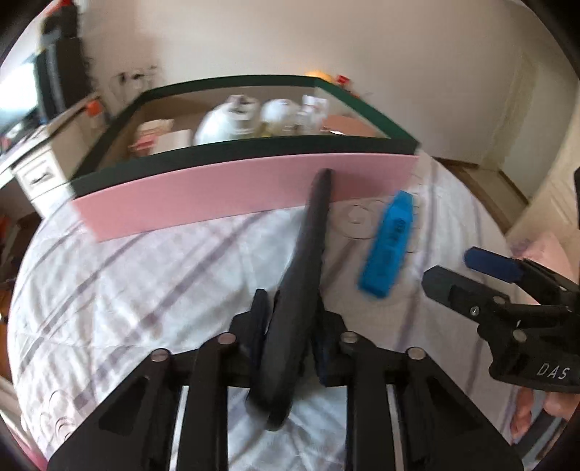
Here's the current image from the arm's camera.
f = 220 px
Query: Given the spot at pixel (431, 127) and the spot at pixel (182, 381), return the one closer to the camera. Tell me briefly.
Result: The spot at pixel (182, 381) is closer.
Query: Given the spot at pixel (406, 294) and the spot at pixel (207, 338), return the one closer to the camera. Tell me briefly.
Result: The spot at pixel (207, 338) is closer.
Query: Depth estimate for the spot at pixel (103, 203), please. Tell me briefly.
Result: The camera is 4.4 in from the spot at pixel (103, 203).
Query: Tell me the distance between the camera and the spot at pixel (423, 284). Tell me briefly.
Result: The spot at pixel (423, 284) sits about 4.1 in away.
